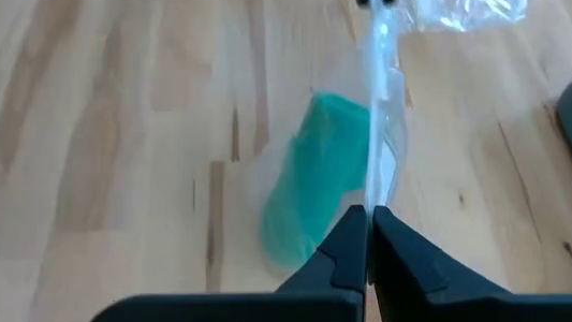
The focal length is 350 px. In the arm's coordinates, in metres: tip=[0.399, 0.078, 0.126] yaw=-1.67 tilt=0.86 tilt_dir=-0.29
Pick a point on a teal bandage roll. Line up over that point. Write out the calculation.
Teal bandage roll: at (291, 234)
Where the gripper would land: (307, 282)
Error right in the image ≈ -0.013 m
Error up in the image ≈ 0.029 m
Image right, in the arm's axes = (cos(yaw), sin(yaw)) = (cos(-1.67), sin(-1.67)) = (-0.099, -0.995)
Image up, in the arm's axes = (-sin(yaw), cos(yaw)) = (0.995, -0.099)
Move = error right × image right + error up × image up = -0.013 × (-0.099, -0.995) + 0.029 × (0.995, -0.099) = (0.030, 0.010) m
Target = tip + move = (0.399, 0.078) + (0.030, 0.010) = (0.429, 0.088) m
Length of the move = √(0.030² + 0.010²) = 0.032 m
Lined up before moving (within 0.02 m)? 0.032 ≥ 0.02, so no
